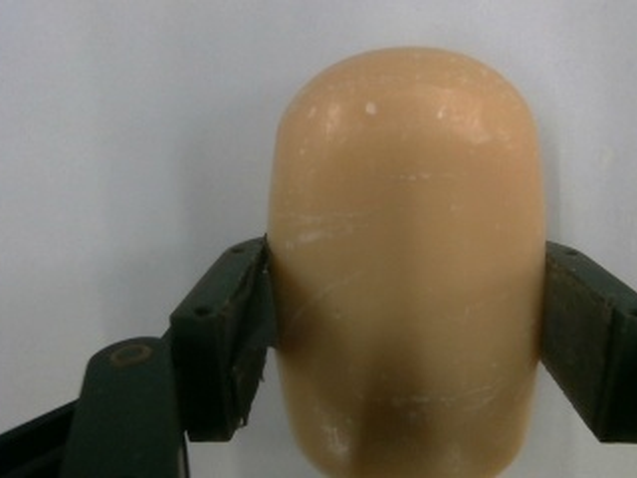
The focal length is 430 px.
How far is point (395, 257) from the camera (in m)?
0.073
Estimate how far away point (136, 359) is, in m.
0.062
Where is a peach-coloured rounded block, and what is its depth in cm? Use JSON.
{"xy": [405, 234], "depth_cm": 7.3}
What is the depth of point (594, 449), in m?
0.114
